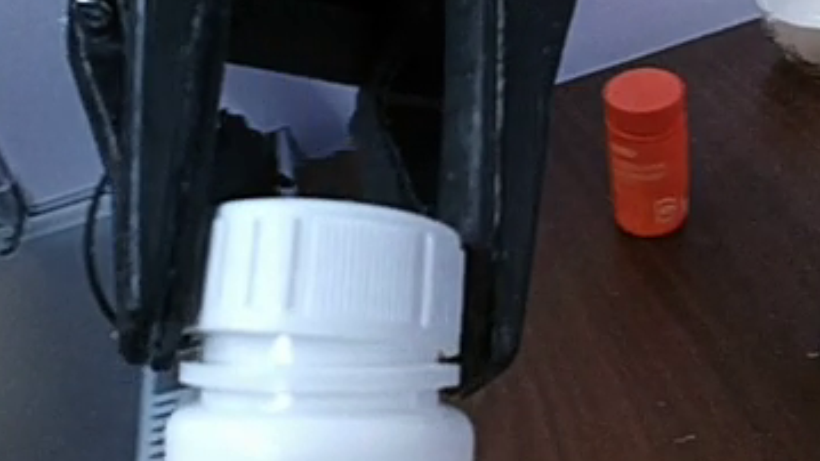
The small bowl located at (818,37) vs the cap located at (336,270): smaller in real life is the cap.
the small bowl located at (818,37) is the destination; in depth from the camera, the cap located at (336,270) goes farther
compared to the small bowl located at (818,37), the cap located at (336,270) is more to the left in this shot.
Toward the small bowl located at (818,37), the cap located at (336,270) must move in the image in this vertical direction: up.
